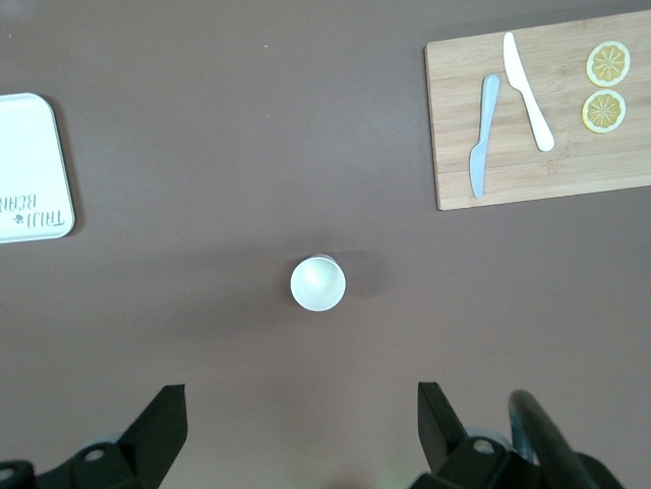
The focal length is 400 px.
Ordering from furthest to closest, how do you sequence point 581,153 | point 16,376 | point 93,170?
1. point 16,376
2. point 93,170
3. point 581,153

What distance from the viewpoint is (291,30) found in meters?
0.567

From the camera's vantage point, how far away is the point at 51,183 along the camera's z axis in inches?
24.13

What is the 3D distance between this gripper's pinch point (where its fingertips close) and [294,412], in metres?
0.550

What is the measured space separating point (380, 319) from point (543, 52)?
454 mm

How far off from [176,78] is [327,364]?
502 mm

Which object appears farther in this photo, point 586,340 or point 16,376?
point 16,376

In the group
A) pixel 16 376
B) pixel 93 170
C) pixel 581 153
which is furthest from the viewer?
pixel 16 376

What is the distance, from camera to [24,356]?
67.0cm

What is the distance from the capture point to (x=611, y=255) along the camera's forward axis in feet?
1.966

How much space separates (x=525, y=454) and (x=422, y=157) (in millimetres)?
510

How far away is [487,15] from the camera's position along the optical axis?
0.553 m

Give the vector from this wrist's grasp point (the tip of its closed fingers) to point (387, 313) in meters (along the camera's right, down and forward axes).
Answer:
(0.105, 0.047, 0.466)

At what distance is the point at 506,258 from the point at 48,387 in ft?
2.619

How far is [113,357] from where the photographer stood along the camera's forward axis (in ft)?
2.175

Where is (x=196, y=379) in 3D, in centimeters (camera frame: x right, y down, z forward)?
(-22.2, 22.5, 66.3)

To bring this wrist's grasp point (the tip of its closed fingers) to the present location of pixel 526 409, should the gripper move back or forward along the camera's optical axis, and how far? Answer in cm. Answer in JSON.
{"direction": "back", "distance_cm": 3.3}

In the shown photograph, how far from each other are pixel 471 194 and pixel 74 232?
626 millimetres

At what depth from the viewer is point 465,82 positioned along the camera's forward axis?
0.558 metres

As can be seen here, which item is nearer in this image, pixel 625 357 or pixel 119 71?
pixel 119 71

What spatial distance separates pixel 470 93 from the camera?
0.560m

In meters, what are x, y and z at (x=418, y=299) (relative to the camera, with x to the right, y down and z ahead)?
(0.144, 0.084, 0.624)

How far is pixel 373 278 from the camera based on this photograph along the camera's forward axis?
622 millimetres

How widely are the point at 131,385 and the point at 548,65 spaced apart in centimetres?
82.3

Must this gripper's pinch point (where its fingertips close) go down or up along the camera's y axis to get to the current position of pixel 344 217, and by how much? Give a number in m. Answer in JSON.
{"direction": "up", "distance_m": 0.104}

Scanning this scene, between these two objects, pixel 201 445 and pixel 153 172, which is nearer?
pixel 153 172

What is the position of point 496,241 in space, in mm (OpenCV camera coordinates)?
(260, -6, 604)
